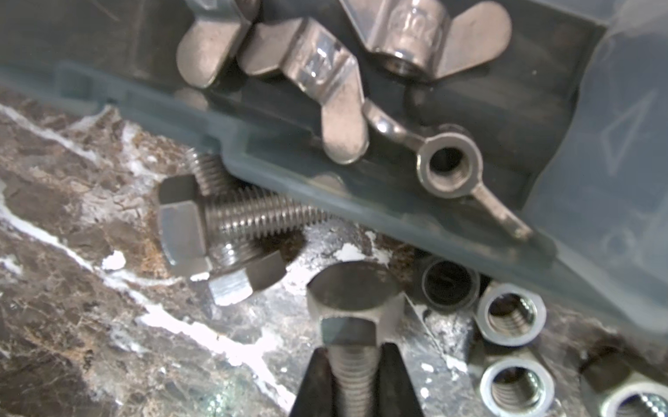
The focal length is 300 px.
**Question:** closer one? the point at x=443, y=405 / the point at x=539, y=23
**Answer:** Going with the point at x=539, y=23.

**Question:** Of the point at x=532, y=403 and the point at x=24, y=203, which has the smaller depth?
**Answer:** The point at x=532, y=403, by the look of it.

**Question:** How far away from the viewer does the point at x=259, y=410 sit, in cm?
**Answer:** It's about 13.7 centimeters away.

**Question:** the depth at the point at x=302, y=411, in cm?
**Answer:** Close to 7.0 centimeters.

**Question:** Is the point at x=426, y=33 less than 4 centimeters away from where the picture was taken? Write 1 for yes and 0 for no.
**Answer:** 0

